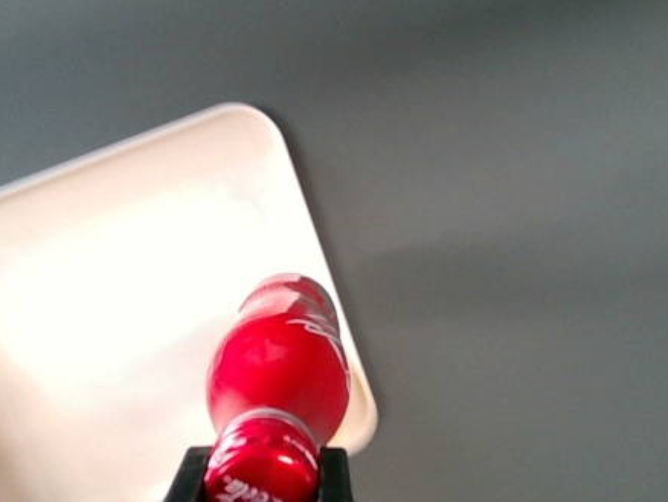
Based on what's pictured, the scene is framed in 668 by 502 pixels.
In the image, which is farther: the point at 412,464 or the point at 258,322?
the point at 412,464

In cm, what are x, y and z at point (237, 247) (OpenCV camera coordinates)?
(-6.9, -0.2, 41.7)

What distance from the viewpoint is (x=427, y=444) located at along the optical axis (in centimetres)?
43.6

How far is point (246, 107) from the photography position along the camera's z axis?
0.403 meters

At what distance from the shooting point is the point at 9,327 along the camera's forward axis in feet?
1.387

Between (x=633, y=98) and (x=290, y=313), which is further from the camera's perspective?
(x=633, y=98)

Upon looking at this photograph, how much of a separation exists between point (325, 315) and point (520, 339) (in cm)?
23.9

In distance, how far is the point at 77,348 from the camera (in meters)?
0.425

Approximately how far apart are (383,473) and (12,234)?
0.328m

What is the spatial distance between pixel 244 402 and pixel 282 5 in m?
0.317

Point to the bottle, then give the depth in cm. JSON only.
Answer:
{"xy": [276, 370], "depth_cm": 16.7}

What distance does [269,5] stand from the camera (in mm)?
400

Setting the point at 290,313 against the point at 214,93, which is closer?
the point at 290,313

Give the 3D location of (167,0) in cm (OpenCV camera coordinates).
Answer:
(-11.4, -17.0, 40.0)

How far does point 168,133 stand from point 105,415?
21.7cm

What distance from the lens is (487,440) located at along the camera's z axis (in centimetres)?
43.5

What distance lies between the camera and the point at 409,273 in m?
0.421

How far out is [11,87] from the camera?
0.406m
